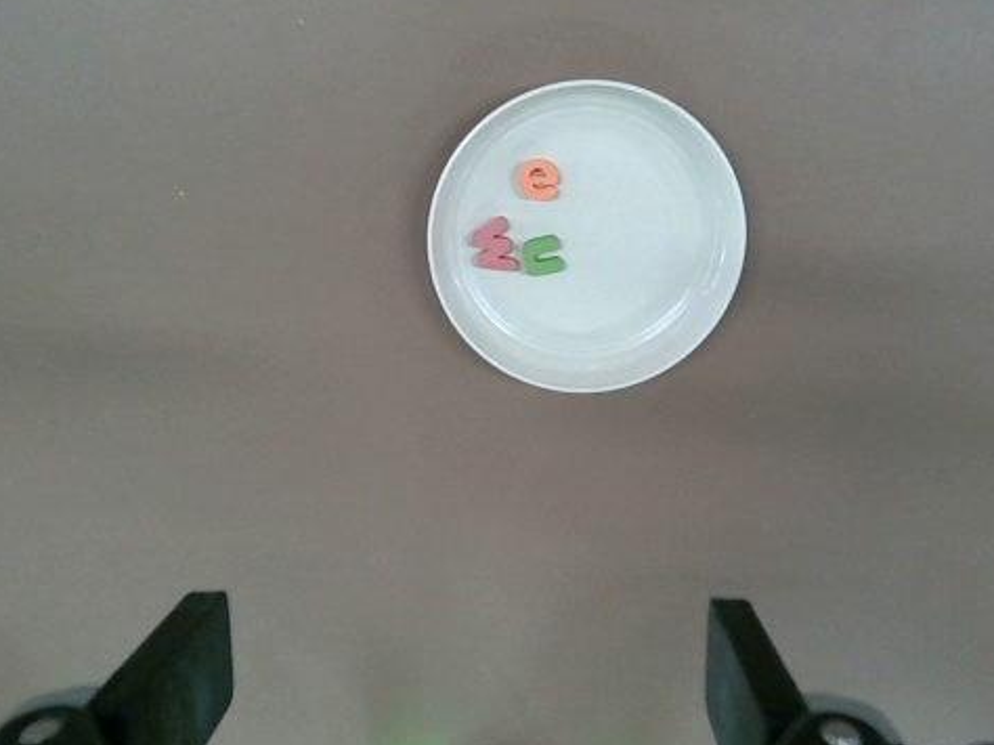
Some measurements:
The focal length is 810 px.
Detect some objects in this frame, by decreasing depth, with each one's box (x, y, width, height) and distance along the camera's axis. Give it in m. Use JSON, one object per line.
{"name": "red letter", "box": [470, 216, 50, 55], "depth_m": 0.521}
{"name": "white plate", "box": [428, 80, 319, 312], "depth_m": 0.518}

